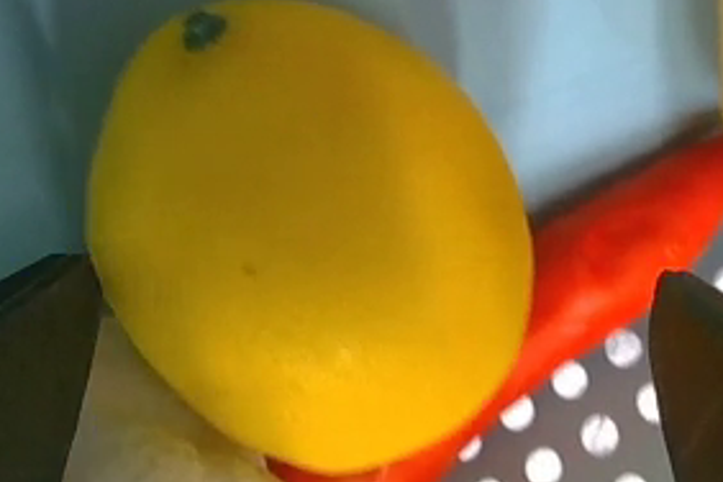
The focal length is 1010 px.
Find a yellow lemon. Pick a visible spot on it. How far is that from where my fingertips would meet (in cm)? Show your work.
Where the fingertips would meet: pixel (363, 292), depth ≈ 14.9 cm
Yellow lemon: pixel (311, 237), depth ≈ 13.1 cm
Ahead = object depth − fingertip depth = 13.1 − 14.9 = -1.8 cm
Right of the fingertips ≈ -0.6 cm
Down from the fingertips ≈ -0.9 cm
Total distance = √(ahead² + right² + down²) = √((-1.8)² + (-0.6)² + (-0.9)²) = 2.1 cm
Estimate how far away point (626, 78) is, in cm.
20.6
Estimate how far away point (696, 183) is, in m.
0.213
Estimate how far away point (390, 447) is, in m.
0.149
